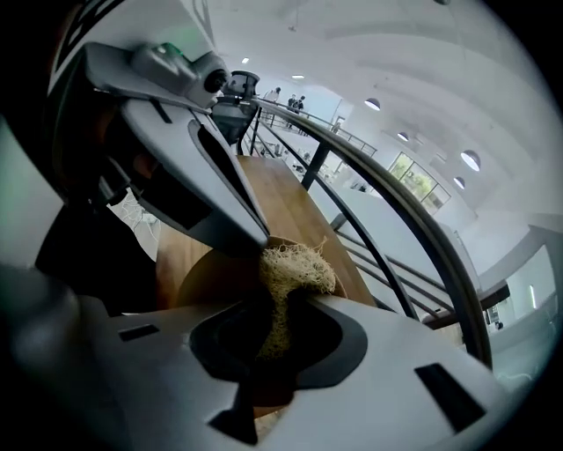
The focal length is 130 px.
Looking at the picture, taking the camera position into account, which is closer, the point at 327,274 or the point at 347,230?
the point at 327,274

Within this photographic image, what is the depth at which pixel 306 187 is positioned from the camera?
2.574 ft

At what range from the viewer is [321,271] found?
0.096m

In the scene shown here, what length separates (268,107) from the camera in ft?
3.519

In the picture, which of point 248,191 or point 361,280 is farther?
point 361,280

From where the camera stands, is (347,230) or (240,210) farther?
(347,230)

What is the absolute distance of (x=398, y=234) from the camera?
53.94 inches

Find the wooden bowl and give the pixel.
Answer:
(215, 277)

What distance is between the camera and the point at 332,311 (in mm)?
61

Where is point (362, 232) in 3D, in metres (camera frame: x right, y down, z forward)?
(0.344, 0.039, 0.495)

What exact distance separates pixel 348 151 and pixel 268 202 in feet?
1.317

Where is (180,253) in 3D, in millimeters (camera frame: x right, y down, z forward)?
(-265, 80, 301)

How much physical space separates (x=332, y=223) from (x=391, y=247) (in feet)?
3.538

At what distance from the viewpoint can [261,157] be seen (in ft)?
2.532

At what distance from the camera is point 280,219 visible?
47.6 cm

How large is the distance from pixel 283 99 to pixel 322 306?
5.825 meters

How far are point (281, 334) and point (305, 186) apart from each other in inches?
30.65

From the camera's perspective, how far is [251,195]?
0.097 m
